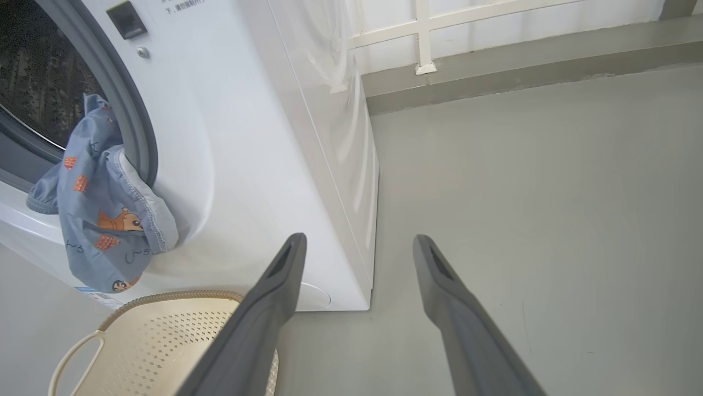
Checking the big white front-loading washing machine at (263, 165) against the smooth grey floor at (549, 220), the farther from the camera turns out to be the smooth grey floor.
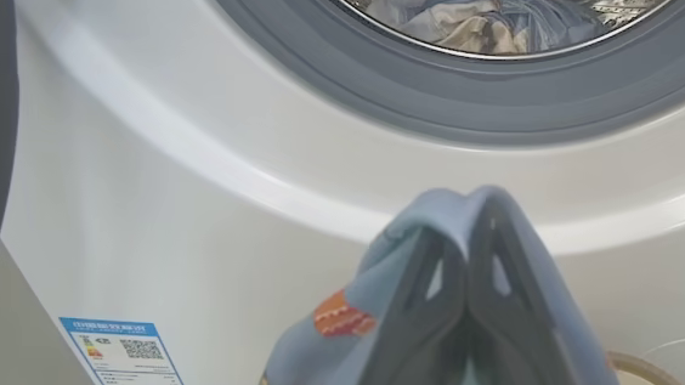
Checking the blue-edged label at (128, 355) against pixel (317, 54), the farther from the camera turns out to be the blue-edged label at (128, 355).
